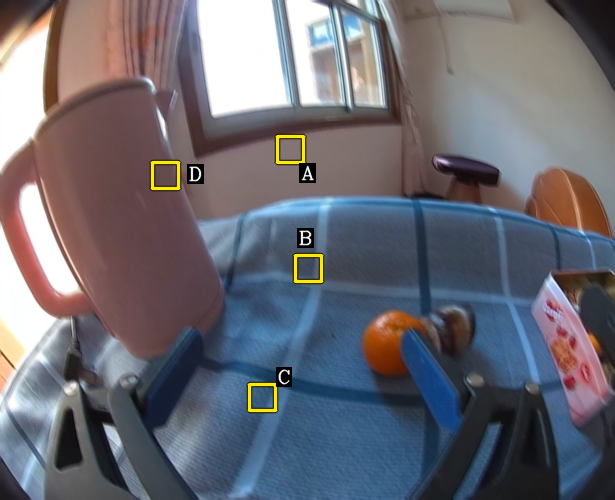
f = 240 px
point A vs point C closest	point C
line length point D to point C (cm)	18
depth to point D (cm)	16
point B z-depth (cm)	24
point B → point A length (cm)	106
